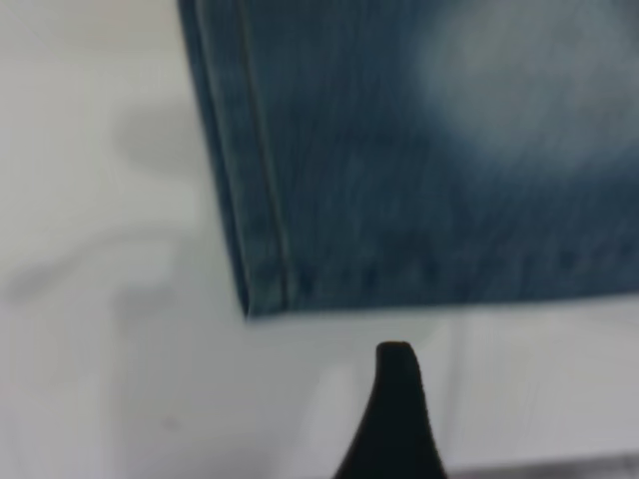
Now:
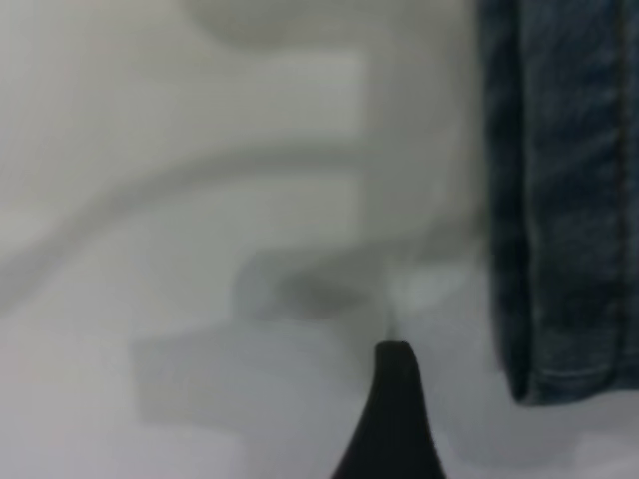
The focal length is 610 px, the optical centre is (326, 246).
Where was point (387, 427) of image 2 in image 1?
on the gripper
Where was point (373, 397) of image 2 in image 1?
on the gripper
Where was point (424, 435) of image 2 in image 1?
on the gripper
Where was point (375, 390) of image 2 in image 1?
on the gripper
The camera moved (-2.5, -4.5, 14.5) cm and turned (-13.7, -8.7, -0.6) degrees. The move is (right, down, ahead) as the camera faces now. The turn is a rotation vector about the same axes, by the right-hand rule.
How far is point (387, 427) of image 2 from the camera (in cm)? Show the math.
Same point in image 1: it moves with the camera, so can't triangulate
Depth by eye ≈ 9.3 cm
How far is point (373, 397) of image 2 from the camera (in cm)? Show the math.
Same point in image 1: it moves with the camera, so can't triangulate
Depth by eye ≈ 10.3 cm
